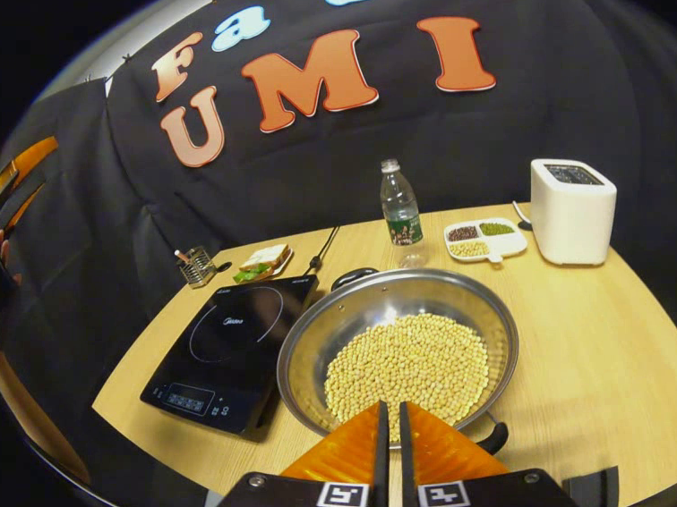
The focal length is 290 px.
From the camera's viewpoint, the closer of point (621, 369) and point (572, 315) is point (621, 369).
The actual distance between point (227, 99) and point (342, 193) is close to 19.0 inches.
A straight line from point (274, 153) to point (476, 240) would be 23.8 inches long.
Of point (510, 108) and point (227, 99), the one farther from the camera is point (227, 99).
The vector from point (621, 369) to point (510, 108) has a length of 27.1 inches.
